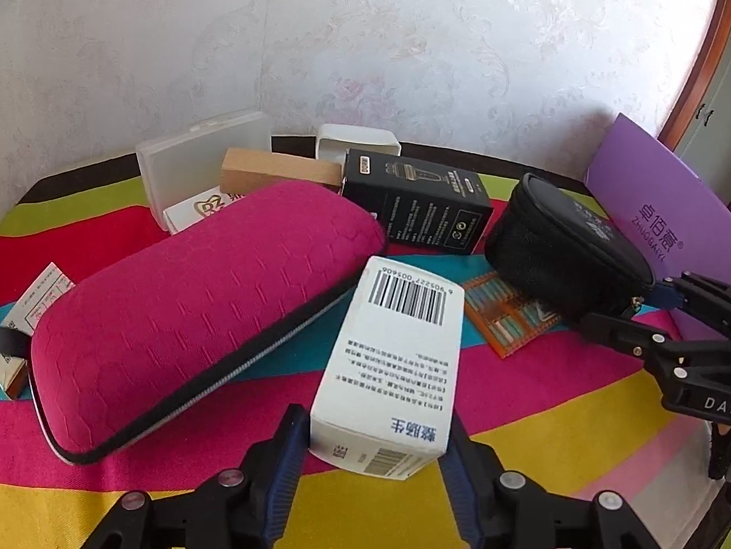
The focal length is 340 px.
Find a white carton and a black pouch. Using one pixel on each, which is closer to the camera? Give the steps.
White carton: pixel (382, 406), depth ≈ 9.5 cm
Black pouch: pixel (549, 245), depth ≈ 14.9 cm
Comparison: 9.5 < 14.9
Closer to the camera: white carton
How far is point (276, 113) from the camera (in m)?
0.255
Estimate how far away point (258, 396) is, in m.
0.128
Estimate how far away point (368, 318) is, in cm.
11.1
